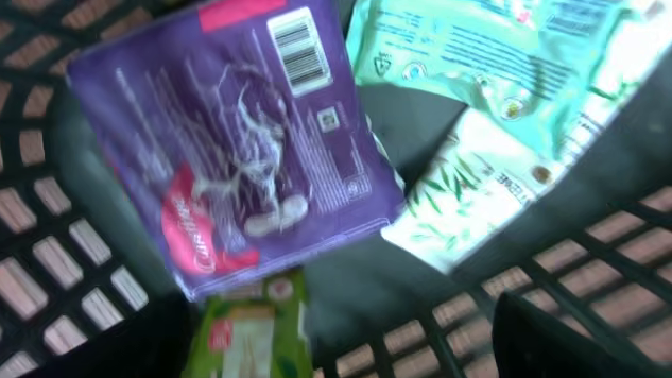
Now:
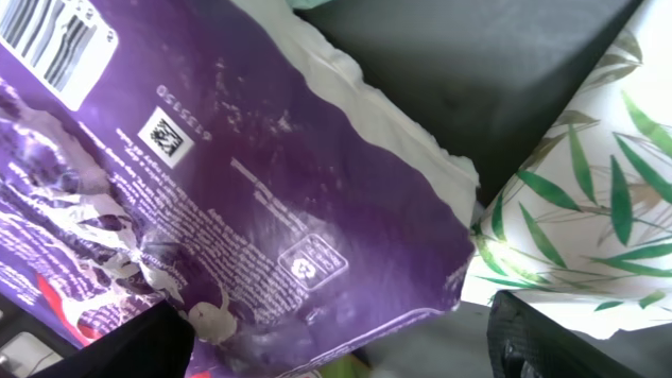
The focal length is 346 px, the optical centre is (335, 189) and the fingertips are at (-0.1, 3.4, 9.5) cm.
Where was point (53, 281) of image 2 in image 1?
[196, 167]
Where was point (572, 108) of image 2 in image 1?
[439, 155]
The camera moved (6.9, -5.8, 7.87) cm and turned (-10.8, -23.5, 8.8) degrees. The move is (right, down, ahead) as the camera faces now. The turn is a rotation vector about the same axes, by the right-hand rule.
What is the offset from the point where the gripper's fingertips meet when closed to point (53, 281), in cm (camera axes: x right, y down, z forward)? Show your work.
In image 1: (196, 167)
Lens distortion: small
Corrected for the turn = (196, 167) rotated by (10.8, 23.5, -8.8) degrees = (337, 114)
Shift in x = 337 - 53 = 284 px
Pixels from centre = 337 - 335 = 2 px
Depth = (focal length · move right - pixels from centre · move ahead) / shift = (346 · 6.9 - 2 · 7.87) / 284 = (2387.4 - 15.74) / 284 = 2371.66 / 284 = 8.4 cm
Right of the camera = (x - centre x) · depth / focal length = (53 - 335) · 8.4 / 346 = -6.8 cm
Down from the camera = (y - centre y) · depth / focal length = (281 - 189) · 8.4 / 346 = 2.2 cm
Offset = (right, down, depth) - fingertips = (-6.8, 2.2, 8.4) - (-0.1, 3.4, 9.5) = (-6.7, -1.2, -1.1) cm
Between the fingers? no
